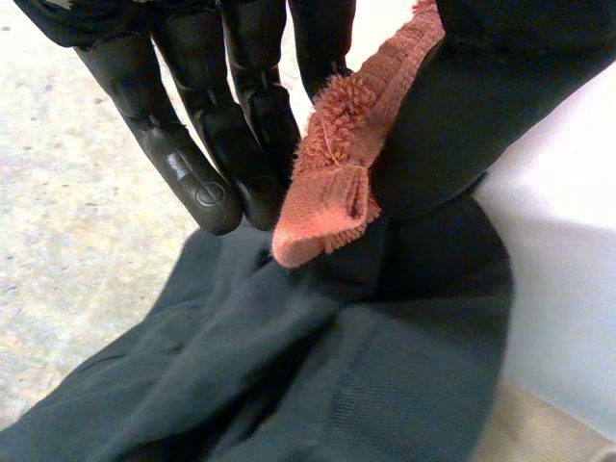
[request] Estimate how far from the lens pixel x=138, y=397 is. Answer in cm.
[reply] I'd say 14.7 cm.
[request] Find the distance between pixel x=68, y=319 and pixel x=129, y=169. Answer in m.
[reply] It comes to 0.197 m.
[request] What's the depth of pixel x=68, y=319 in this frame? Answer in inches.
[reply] It's roughly 18.0 in from the lens.
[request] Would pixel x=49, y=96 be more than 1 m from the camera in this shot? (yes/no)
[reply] no
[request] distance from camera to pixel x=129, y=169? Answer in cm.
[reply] Somewhere near 47.2 cm.
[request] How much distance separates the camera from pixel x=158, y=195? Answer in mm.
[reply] The camera is 492 mm from pixel x=158, y=195.
